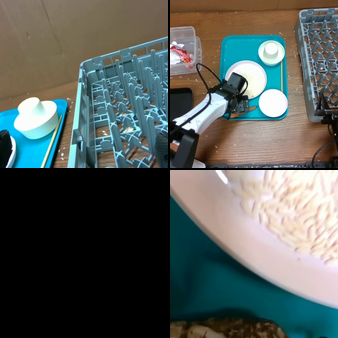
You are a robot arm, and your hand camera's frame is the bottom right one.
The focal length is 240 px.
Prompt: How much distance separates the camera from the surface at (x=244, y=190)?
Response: roughly 8.0 centimetres

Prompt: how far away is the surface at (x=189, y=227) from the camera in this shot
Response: roughly 8.4 centimetres

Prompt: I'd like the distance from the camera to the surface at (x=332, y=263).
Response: roughly 9.2 centimetres

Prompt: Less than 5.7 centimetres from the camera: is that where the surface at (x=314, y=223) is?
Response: no

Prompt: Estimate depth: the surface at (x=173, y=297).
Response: roughly 8.9 centimetres

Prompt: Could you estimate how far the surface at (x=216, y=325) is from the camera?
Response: roughly 8.1 centimetres

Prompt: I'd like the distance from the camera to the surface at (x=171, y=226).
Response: roughly 8.2 centimetres

